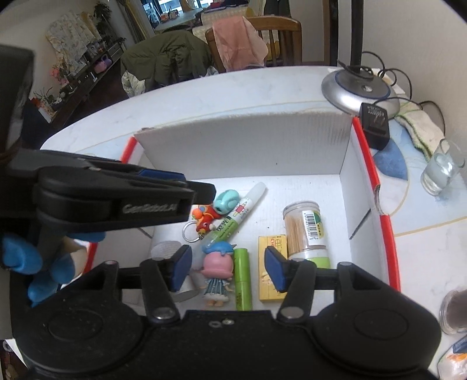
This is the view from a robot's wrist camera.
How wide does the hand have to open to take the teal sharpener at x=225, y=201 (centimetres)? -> 2.6 cm
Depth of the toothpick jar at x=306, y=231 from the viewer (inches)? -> 8.3 in
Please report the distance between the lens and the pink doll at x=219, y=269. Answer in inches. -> 8.9 in
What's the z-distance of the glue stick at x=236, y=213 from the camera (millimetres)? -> 268 mm
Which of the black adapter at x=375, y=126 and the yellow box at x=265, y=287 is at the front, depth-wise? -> The yellow box
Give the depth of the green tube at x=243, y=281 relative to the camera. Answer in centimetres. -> 22.2 cm
